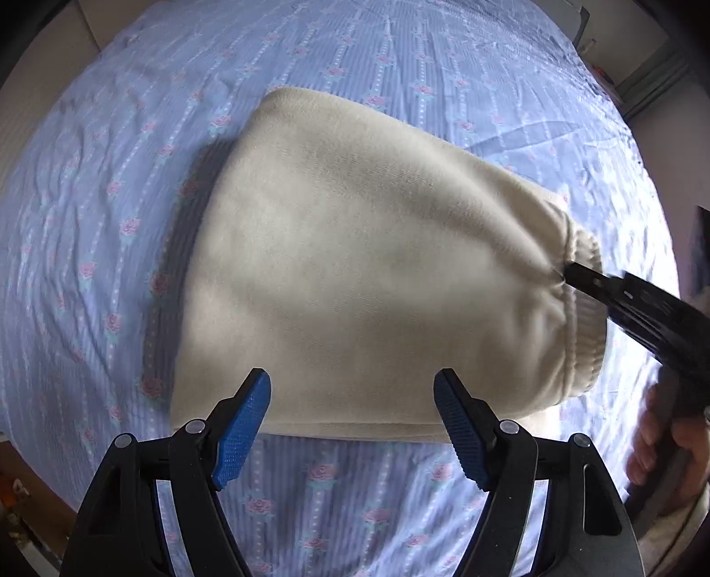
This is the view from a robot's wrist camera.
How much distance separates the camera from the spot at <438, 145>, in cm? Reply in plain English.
16.7 centimeters.
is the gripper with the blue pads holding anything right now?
no, its jaws are open and empty
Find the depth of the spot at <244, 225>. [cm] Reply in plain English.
14.3 centimeters, roughly.
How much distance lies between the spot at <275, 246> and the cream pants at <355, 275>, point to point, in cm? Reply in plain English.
Best guess: 4.8 centimeters.
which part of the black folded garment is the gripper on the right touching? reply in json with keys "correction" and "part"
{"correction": "the garment is cream, not black", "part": "the gathered band at its right end"}
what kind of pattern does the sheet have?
it has thin stripes with rows of small pink flowers.
